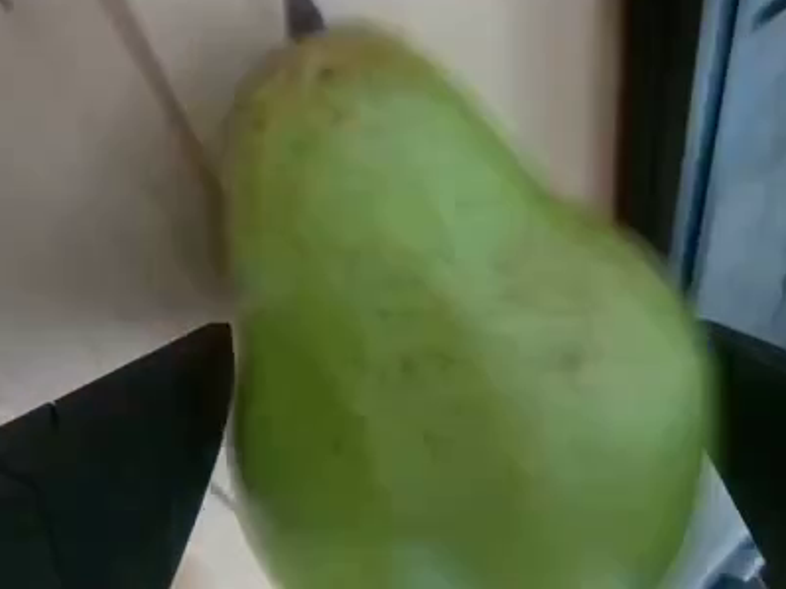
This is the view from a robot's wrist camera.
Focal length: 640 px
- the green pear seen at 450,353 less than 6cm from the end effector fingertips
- yes
